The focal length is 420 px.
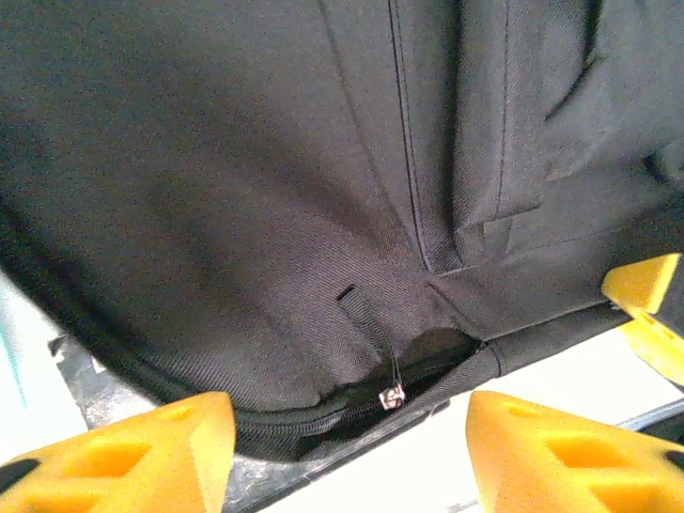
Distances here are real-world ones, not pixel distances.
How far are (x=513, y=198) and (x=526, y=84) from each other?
4.7 centimetres

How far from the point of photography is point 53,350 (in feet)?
0.73

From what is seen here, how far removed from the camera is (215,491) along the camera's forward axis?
87 millimetres

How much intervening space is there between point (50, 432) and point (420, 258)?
22.1 centimetres

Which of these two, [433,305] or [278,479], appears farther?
[278,479]

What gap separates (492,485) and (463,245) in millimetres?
136

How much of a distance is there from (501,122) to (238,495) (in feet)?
0.83

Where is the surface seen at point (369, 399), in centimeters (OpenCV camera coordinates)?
(1.2, 6.8, 19.7)

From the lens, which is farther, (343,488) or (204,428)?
(343,488)

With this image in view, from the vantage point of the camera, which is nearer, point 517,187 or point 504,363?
point 517,187

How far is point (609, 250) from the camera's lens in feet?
0.82

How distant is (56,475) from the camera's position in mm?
62

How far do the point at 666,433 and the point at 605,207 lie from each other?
27.5 centimetres

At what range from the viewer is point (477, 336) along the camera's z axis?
22.4 centimetres

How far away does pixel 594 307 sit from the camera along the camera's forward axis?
0.826 feet

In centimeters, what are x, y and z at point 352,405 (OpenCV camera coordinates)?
(0.4, 7.0, 19.3)

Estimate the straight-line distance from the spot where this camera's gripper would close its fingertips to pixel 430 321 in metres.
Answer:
0.13

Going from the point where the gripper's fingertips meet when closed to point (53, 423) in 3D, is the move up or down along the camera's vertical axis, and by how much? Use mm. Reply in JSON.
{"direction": "down", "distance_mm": 58}

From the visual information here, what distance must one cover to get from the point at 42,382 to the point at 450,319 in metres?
0.22

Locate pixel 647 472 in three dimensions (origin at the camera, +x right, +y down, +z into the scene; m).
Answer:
(0.043, 0.031, 0.059)

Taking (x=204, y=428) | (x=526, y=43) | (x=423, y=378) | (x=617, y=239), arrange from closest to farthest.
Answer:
(x=204, y=428), (x=526, y=43), (x=423, y=378), (x=617, y=239)

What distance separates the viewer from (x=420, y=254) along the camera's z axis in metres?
0.20

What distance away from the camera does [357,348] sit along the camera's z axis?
7.81 inches

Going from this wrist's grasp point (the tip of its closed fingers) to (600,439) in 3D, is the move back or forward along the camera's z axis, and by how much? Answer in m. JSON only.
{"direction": "back", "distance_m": 0.024}

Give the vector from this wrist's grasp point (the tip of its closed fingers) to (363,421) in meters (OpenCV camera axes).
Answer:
(0.008, 0.043, 0.100)

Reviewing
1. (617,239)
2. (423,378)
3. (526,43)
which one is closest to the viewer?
(526,43)

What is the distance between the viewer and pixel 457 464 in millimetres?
311
